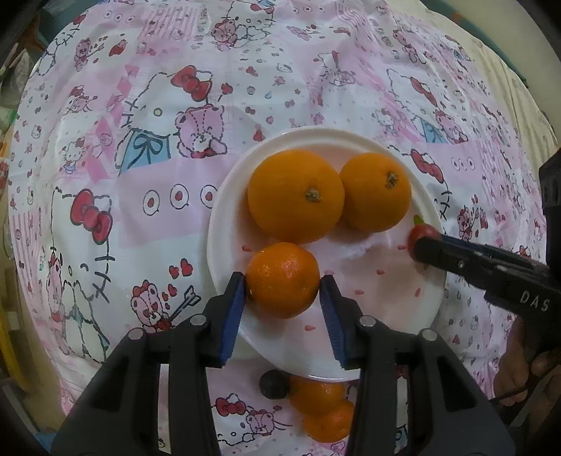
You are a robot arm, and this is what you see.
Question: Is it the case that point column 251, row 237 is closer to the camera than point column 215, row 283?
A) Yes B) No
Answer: B)

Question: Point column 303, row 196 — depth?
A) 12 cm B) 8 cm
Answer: A)

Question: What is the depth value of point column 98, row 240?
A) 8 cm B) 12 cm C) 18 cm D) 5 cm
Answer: B)

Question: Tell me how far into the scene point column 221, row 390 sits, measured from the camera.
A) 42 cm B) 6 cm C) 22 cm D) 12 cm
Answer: D)

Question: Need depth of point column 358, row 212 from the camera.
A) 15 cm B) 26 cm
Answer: A)

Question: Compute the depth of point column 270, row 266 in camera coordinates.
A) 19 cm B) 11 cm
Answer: B)

